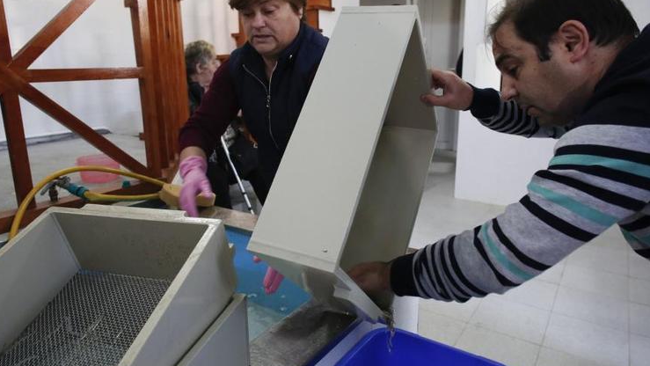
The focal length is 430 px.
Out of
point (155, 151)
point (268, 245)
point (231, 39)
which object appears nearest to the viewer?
point (268, 245)

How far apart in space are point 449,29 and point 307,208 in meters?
5.32

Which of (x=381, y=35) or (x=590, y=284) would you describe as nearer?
(x=381, y=35)

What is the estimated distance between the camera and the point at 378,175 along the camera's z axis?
3.33ft

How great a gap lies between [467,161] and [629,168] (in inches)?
129

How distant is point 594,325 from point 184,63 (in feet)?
8.57

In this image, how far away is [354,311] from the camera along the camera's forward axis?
0.89 meters

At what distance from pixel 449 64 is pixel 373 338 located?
16.9 feet

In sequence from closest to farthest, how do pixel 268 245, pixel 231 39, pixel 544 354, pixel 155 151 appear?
1. pixel 268 245
2. pixel 544 354
3. pixel 155 151
4. pixel 231 39

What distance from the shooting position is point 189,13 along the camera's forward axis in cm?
425

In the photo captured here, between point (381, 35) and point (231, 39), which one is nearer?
point (381, 35)

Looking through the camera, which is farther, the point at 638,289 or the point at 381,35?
the point at 638,289

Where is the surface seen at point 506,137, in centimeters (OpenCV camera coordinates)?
(142, -36, 348)

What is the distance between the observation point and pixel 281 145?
135 centimetres

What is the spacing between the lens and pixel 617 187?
579 millimetres

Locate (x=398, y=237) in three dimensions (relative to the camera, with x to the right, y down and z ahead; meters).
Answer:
(0.16, 0.12, 0.97)

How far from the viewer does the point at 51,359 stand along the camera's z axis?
0.66 meters

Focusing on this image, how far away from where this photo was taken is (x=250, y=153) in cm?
276

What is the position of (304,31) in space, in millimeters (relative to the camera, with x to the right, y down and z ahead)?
(-59, -438, 1251)

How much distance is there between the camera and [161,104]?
2.30m

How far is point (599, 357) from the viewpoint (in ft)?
6.06

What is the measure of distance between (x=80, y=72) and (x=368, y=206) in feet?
4.69

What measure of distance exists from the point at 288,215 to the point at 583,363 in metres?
1.74
